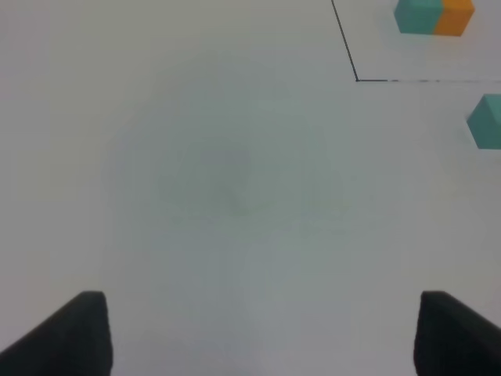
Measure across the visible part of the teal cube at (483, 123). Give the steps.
Physical size ≈ 5.0 cm
Edge pixels: (483, 95), (483, 148)
Size in the image = 148 - 95 = 53 px
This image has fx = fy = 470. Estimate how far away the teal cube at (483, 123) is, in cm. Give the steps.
Distance = focal length × physical size / size in the image = 470 × 5.0 / 53 = 44.3 cm
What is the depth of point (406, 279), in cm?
37.4
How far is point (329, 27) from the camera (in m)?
0.547
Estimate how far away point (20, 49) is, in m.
0.497
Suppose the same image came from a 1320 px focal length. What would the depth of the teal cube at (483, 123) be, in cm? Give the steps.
Distance = focal length × physical size / size in the image = 1320 × 5.0 / 53 = 124.5 cm
